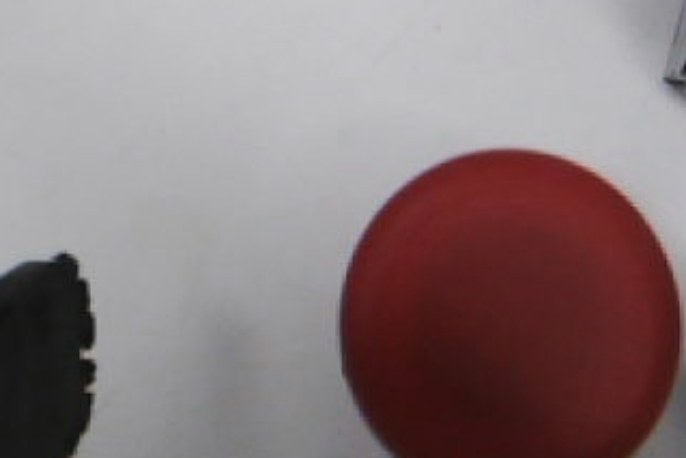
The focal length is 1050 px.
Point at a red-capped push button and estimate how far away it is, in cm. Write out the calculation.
Location: (510, 310)
Endpoints: (343, 326), (680, 326)
Size in the image = 680 - 343 = 337 px
True size ≈ 3.8 cm
Depth = focal length × true size / size in the image = 1050 × 3.8 / 337 = 11.8 cm
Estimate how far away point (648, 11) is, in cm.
20.0
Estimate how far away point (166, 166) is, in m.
0.19
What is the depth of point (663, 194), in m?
0.19
